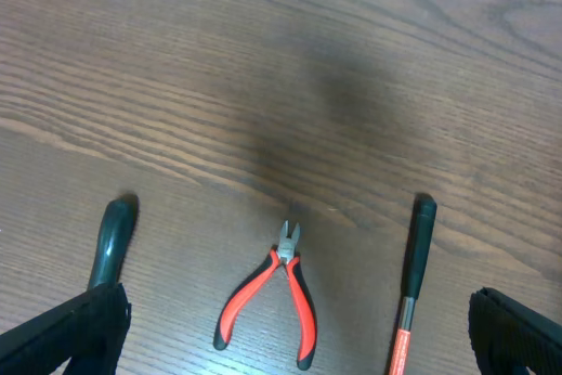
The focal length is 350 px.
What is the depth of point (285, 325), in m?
0.272
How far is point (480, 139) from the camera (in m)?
0.321
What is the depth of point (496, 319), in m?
0.083
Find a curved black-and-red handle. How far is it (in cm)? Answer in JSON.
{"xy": [250, 286], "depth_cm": 26.8}
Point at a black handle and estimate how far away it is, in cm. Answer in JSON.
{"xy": [118, 222], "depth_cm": 26.7}
